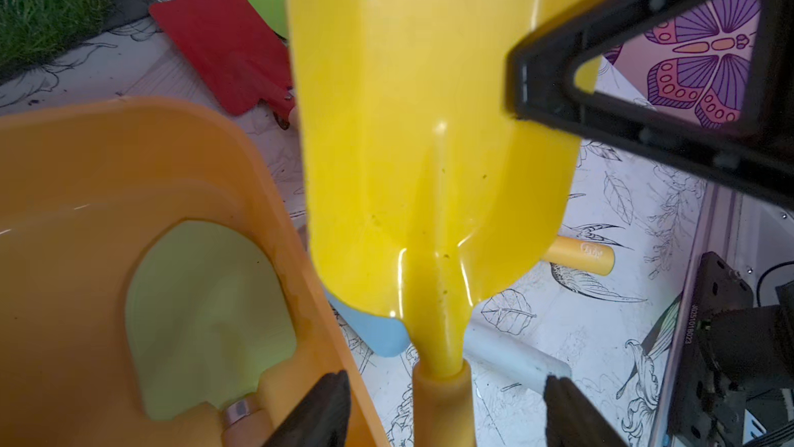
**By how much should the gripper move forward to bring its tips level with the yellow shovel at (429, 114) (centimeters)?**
About 3.1 centimeters, forward only.

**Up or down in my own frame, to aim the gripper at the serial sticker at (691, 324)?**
In the end effector's frame, the vertical direction toward the serial sticker at (691, 324) is down.

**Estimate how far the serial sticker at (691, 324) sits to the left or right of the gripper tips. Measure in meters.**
Looks like 0.241 meters right.

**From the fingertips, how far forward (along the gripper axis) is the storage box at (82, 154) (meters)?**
About 0.098 meters along the axis.

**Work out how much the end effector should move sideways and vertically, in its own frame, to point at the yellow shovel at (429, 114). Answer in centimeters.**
The alignment correction needed for the yellow shovel at (429, 114) in the tool frame is 0.5 centimeters left and 6.6 centimeters up.

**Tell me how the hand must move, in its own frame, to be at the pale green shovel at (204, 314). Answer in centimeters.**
Go 13.5 centimeters left, 5.0 centimeters down and 8.0 centimeters forward.

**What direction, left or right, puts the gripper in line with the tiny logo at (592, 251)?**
From what I can see, right.

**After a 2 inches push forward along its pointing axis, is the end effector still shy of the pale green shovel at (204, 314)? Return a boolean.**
true

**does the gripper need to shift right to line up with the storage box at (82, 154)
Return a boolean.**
false

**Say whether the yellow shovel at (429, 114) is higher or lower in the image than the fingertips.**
The yellow shovel at (429, 114) is higher in the image.

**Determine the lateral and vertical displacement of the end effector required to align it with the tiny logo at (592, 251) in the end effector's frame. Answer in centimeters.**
The alignment correction needed for the tiny logo at (592, 251) in the tool frame is 12.0 centimeters right and 7.6 centimeters down.

